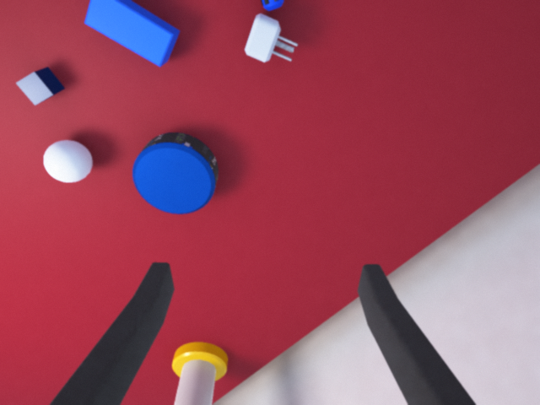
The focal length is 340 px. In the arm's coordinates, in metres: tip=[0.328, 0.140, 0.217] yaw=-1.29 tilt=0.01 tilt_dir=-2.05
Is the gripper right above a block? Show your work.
Block: at (133, 28)
Spot straight below the gripper: (266, 107)
Gap right in the picture: about -0.110 m
Gap up in the picture: about 0.073 m
Picture right, in the arm's axes = (cos(yaw), sin(yaw)) = (cos(-1.29), sin(-1.29)) = (0.277, -0.961)
Picture up, in the arm's axes = (-sin(yaw), cos(yaw)) = (0.961, 0.277)
Move = gap right * picture right + gap up * picture up = -0.110 * (0.277, -0.961) + 0.073 * (0.961, 0.277) = (0.040, 0.126) m
New position = tip + move = (0.328, 0.140) + (0.040, 0.126) = (0.368, 0.266) m
Distance to move = sqrt(0.040^2 + 0.126^2) = 0.132 m
Lined up (within 0.02 m)? 0.132 >= 0.02, so no
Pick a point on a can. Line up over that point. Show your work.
Can: at (175, 173)
Spot straight below the gripper: (266, 107)
Gap right in the picture: about -0.091 m
Gap up in the picture: about -0.057 m
Picture right, in the arm's axes = (cos(yaw), sin(yaw)) = (cos(-1.29), sin(-1.29)) = (0.277, -0.961)
Picture up, in the arm's axes = (-sin(yaw), cos(yaw)) = (0.961, 0.277)
Move = gap right * picture right + gap up * picture up = -0.091 * (0.277, -0.961) + (-0.057) * (0.961, 0.277) = (-0.080, 0.072) m
New position = tip + move = (0.328, 0.140) + (-0.080, 0.072) = (0.248, 0.212) m
Distance to move = sqrt((-0.080)^2 + 0.072^2) = 0.108 m
Already lined up (within 0.02 m)? 0.108 >= 0.02, so no
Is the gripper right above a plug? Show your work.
Plug: at (267, 40)
Spot straight below the gripper: (266, 107)
Gap right in the picture: about -0.001 m
Gap up in the picture: about 0.067 m
Picture right, in the arm's axes = (cos(yaw), sin(yaw)) = (cos(-1.29), sin(-1.29)) = (0.277, -0.961)
Picture up, in the arm's axes = (-sin(yaw), cos(yaw)) = (0.961, 0.277)
Move = gap right * picture right + gap up * picture up = -0.001 * (0.277, -0.961) + 0.067 * (0.961, 0.277) = (0.064, 0.020) m
New position = tip + move = (0.328, 0.140) + (0.064, 0.020) = (0.392, 0.160) m
Distance to move = sqrt(0.064^2 + 0.020^2) = 0.067 m
Lined up (within 0.02 m)? 0.067 >= 0.02, so no
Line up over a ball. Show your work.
Ball: at (67, 161)
Spot straight below the gripper: (266, 107)
Gap right in the picture: about -0.194 m
Gap up in the picture: about -0.043 m
Picture right, in the arm's axes = (cos(yaw), sin(yaw)) = (cos(-1.29), sin(-1.29)) = (0.277, -0.961)
Picture up, in the arm's axes = (-sin(yaw), cos(yaw)) = (0.961, 0.277)
Move = gap right * picture right + gap up * picture up = -0.194 * (0.277, -0.961) + (-0.043) * (0.961, 0.277) = (-0.095, 0.175) m
New position = tip + move = (0.328, 0.140) + (-0.095, 0.175) = (0.233, 0.315) m
Distance to move = sqrt((-0.095)^2 + 0.175^2) = 0.199 m
Already lined up (within 0.02 m)? 0.199 >= 0.02, so no
